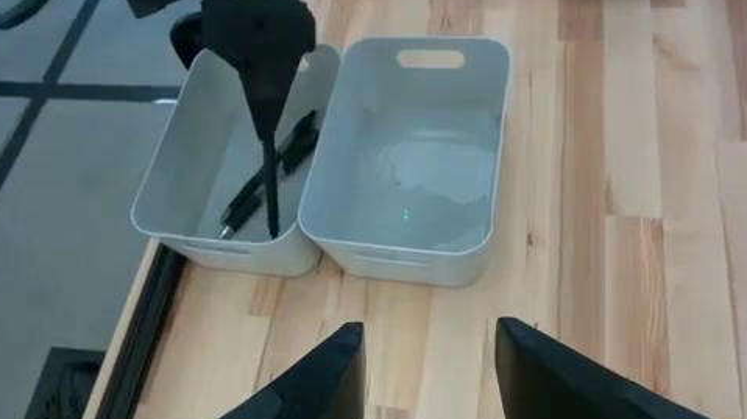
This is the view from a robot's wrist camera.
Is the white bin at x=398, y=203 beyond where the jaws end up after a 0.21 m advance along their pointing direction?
Yes.

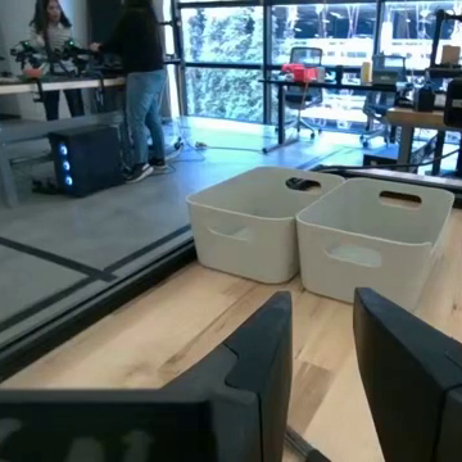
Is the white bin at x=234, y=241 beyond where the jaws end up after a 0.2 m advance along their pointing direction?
Yes.

